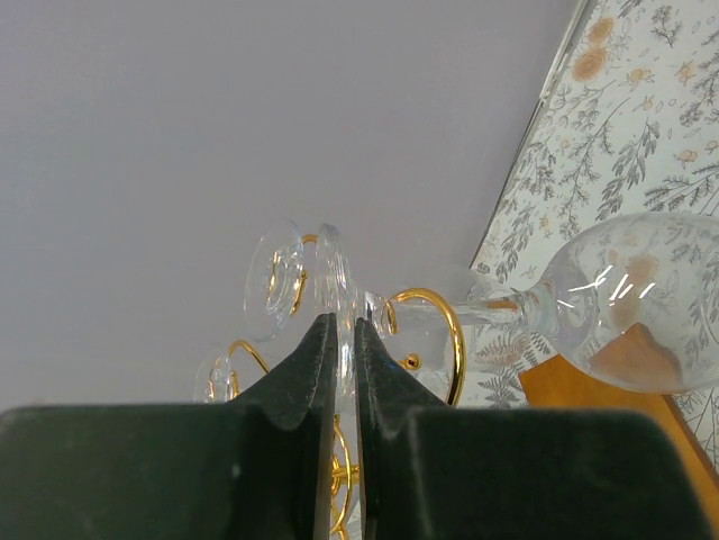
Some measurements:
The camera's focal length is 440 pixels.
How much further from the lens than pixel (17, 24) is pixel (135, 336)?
118 mm
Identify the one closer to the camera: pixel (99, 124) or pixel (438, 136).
pixel (99, 124)
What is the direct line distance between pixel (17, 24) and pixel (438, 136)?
411 mm
